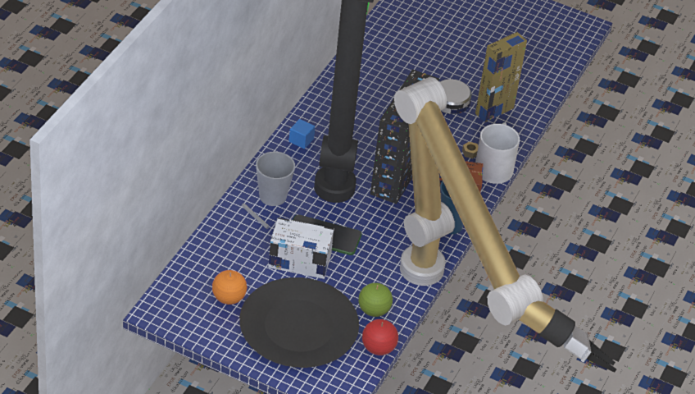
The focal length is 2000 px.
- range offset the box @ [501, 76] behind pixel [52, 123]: 2 feet
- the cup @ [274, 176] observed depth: 14 feet
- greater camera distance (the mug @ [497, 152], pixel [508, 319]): The mug @ [497, 152]
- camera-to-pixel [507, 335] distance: 16 feet
